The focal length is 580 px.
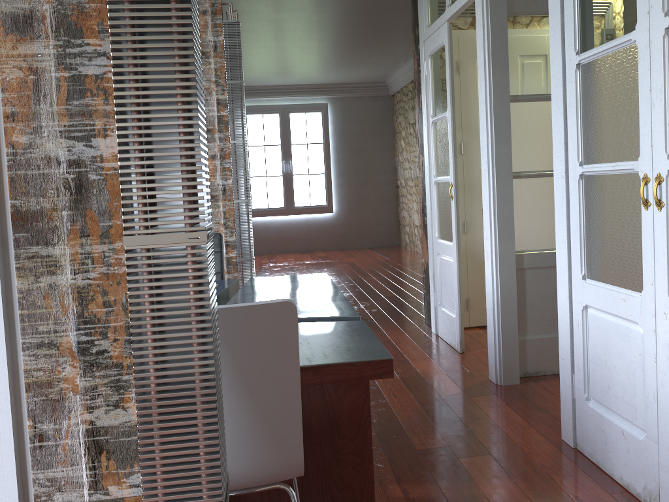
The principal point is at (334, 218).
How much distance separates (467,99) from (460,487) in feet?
9.82

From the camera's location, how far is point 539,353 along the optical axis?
3.34m

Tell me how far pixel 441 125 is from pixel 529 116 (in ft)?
2.68

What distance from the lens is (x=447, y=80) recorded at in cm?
380

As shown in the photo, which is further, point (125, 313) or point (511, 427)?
point (511, 427)

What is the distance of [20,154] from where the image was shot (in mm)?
799

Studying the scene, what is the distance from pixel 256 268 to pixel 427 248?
14.7 ft

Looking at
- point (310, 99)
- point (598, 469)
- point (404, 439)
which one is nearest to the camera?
point (598, 469)

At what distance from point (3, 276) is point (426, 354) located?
11.0 feet

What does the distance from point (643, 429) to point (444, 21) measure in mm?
2688

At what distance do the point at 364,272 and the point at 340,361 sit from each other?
610cm

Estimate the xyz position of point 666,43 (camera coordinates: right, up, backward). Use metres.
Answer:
(1.02, 0.54, -1.77)

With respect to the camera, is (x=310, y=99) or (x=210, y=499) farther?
(x=310, y=99)

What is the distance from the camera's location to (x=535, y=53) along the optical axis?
327 cm

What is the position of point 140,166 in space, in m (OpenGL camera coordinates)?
(-0.27, 0.07, -0.80)

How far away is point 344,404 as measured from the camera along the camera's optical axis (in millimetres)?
2071

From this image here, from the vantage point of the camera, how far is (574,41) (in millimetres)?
2269

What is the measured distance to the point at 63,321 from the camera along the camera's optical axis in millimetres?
816

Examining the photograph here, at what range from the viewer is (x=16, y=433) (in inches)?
32.8

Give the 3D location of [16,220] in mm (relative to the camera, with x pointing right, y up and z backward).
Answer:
(-442, -3, -802)

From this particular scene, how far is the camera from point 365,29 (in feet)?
22.5

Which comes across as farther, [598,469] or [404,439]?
[404,439]

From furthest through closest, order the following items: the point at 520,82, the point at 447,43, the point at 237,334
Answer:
the point at 447,43 → the point at 520,82 → the point at 237,334
